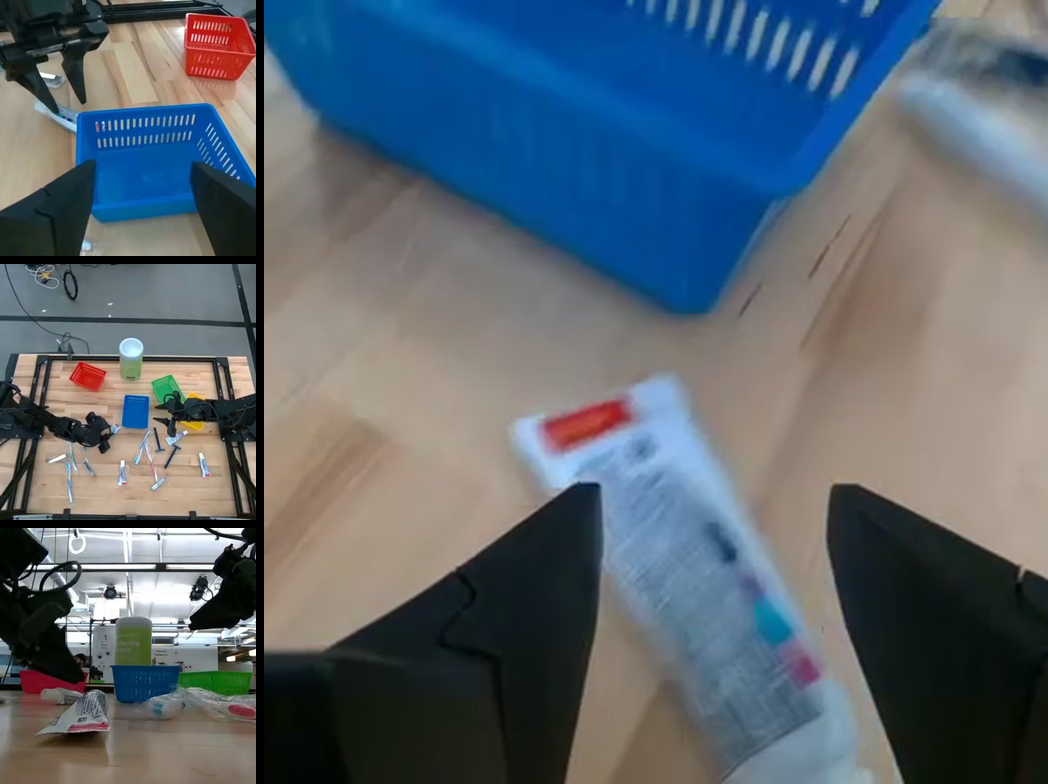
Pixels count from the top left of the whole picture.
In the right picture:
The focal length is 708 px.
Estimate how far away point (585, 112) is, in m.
0.12
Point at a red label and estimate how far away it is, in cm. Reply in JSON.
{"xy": [589, 423], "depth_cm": 14.6}
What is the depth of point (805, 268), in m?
0.18
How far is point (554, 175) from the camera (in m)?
0.14
